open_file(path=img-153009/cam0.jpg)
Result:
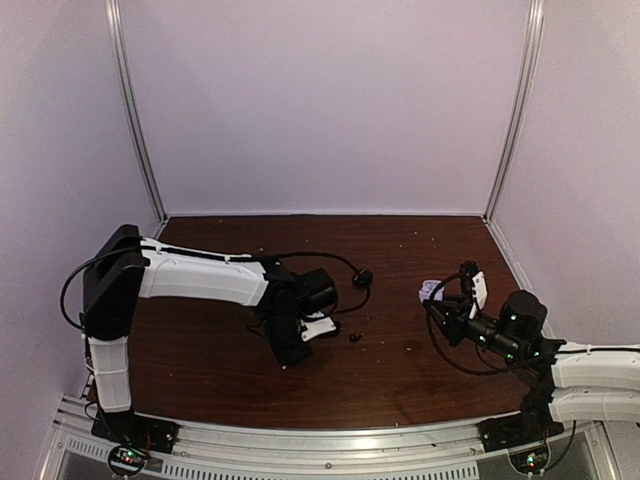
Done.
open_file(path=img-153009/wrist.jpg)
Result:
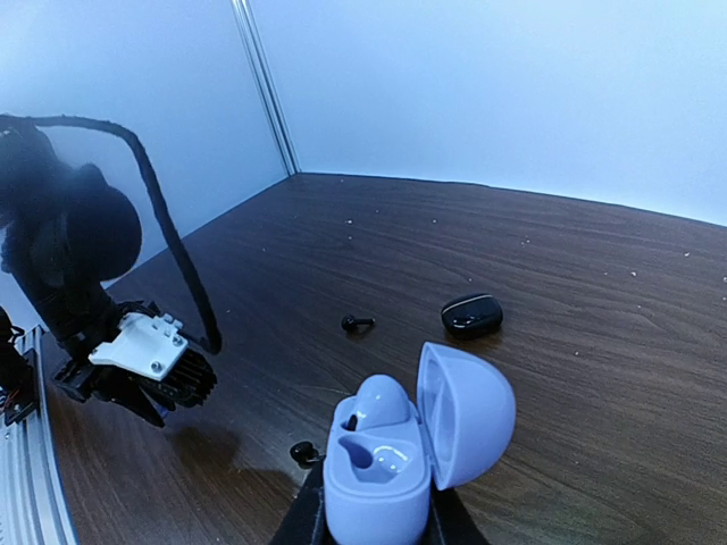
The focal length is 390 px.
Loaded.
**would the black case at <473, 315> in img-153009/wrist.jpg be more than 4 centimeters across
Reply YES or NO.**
YES.

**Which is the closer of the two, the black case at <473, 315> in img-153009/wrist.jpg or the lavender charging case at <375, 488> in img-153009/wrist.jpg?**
The lavender charging case is nearer.

